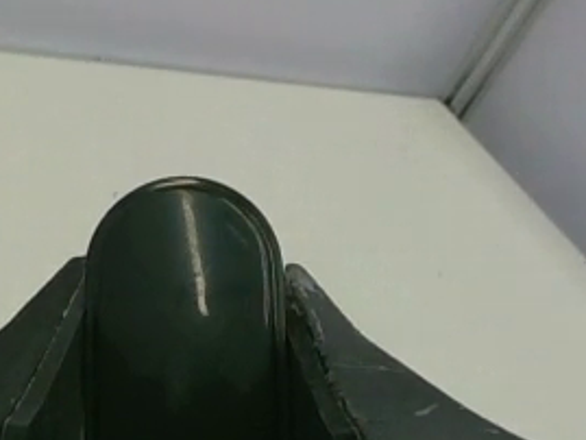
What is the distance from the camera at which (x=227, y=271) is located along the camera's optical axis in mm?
116

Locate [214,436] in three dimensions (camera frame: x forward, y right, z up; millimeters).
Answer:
(114, -11, -29)

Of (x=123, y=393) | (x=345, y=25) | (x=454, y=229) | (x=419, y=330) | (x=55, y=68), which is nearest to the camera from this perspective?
(x=123, y=393)

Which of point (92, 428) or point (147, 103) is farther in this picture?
point (147, 103)

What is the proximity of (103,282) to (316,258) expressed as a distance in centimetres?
49.8

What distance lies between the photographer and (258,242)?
0.12 meters

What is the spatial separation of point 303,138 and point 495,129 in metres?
0.29

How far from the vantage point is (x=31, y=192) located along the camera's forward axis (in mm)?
527

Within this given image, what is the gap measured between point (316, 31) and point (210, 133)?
0.645ft

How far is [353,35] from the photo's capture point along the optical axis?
84.3cm

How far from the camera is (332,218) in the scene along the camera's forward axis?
0.66 metres

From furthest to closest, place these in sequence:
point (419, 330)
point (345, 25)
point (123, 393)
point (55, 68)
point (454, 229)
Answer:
point (345, 25) → point (454, 229) → point (55, 68) → point (419, 330) → point (123, 393)

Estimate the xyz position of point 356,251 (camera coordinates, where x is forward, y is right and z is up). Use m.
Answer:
(0.641, 0.045, -0.023)

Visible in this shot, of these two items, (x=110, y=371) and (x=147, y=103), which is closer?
(x=110, y=371)

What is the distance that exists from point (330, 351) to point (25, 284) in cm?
39.4

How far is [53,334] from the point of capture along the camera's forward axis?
0.344 ft

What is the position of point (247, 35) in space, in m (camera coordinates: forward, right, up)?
(0.778, -0.043, 0.169)

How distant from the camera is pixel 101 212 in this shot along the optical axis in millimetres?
543

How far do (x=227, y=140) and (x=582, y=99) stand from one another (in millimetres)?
382

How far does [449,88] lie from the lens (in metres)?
0.97

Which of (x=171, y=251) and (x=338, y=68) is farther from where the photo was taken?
(x=338, y=68)

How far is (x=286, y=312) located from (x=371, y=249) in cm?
53.5

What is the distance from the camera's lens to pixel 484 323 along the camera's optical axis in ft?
2.11
